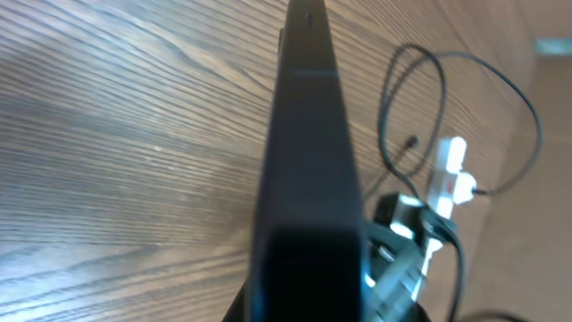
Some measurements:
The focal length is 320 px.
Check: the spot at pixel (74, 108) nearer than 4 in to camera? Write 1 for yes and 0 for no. 0
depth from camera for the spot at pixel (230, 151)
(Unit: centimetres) 28.9 cm
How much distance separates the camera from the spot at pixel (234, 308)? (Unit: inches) 2.6 in
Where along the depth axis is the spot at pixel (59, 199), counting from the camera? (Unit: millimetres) 208 mm
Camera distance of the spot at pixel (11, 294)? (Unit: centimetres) 20.0 cm
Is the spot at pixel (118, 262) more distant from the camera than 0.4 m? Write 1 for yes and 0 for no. 0
